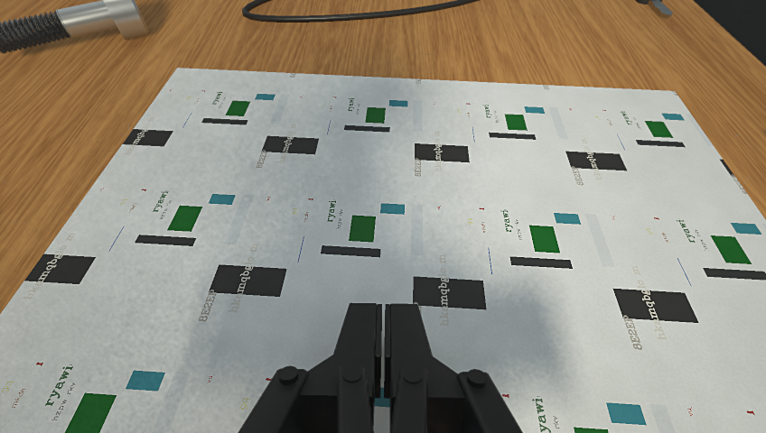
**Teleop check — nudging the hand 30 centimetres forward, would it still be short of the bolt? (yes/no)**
No

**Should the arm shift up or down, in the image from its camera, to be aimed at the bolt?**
up

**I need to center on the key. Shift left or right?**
right

